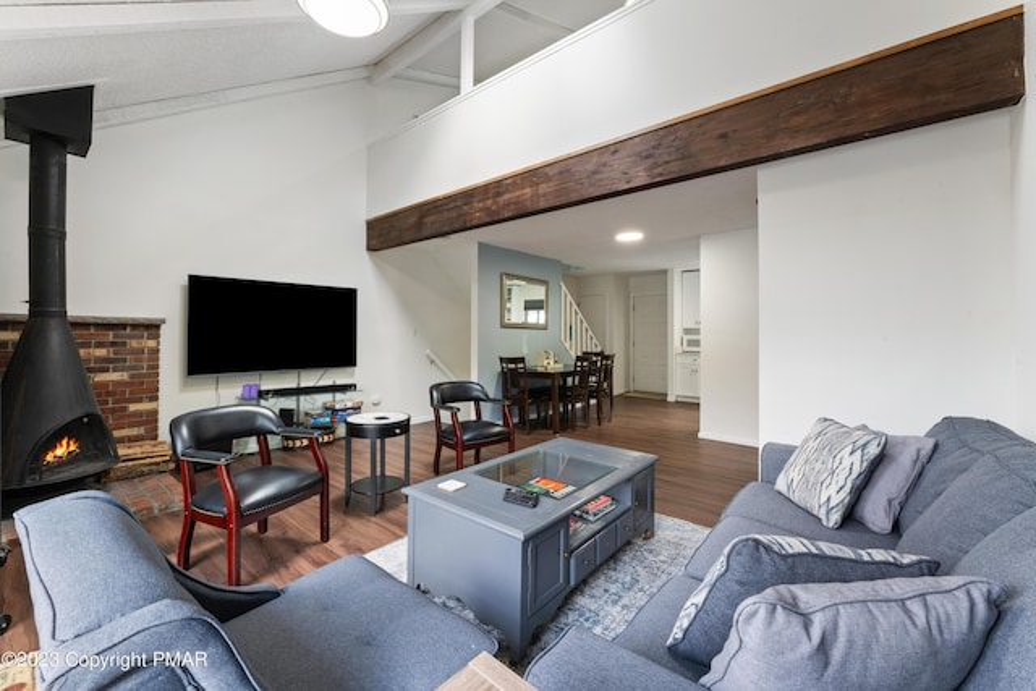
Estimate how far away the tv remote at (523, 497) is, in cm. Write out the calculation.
Edge pixels: (503, 492), (539, 501)
Physical size ≈ 15.3 cm
Apparent size = √((539 − 503)² + (501 − 492)²) = 37 px
Focal length ≈ 440 px
Distance = focal length × physical size / apparent size = 440 × 15.3 / 37 = 181.9 cm
